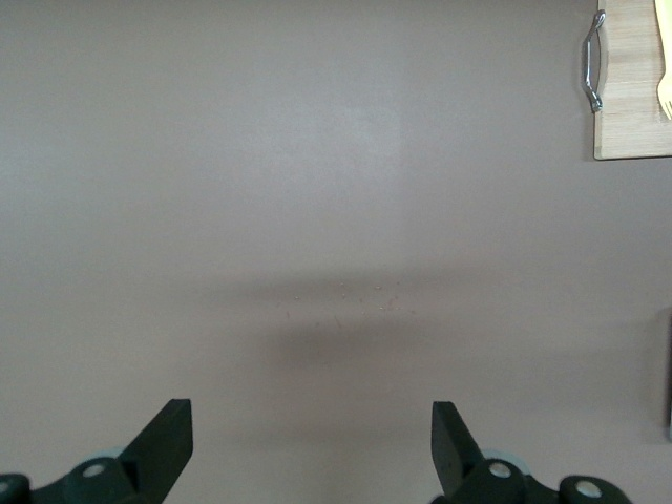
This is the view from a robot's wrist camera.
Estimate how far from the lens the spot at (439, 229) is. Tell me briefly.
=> The spot at (439, 229) sits 54 cm from the camera.
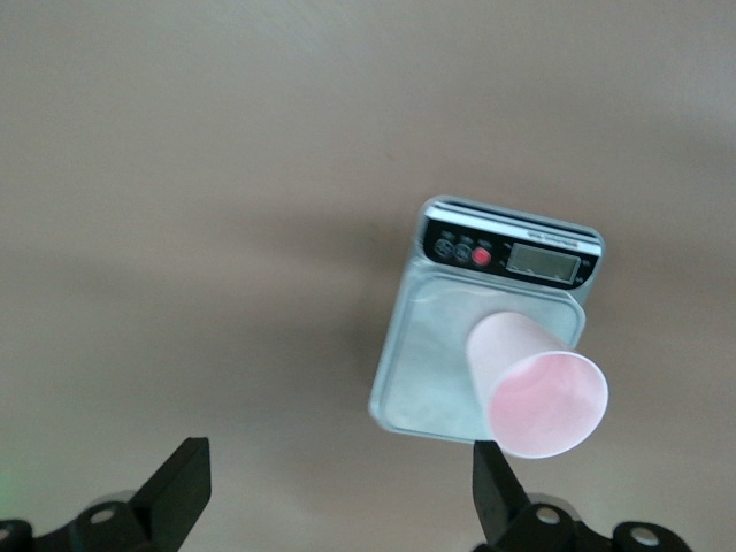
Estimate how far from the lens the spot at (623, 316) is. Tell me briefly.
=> The spot at (623, 316) sits 39 cm from the camera.
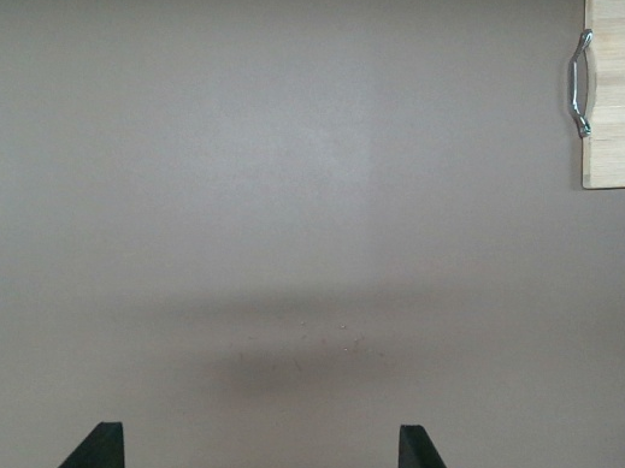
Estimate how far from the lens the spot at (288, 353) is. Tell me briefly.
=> The spot at (288, 353) sits 57 cm from the camera.
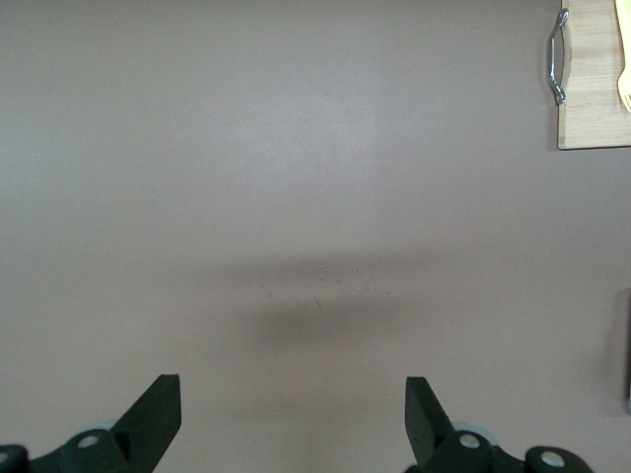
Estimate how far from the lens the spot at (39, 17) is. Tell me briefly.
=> The spot at (39, 17) sits 51 cm from the camera.
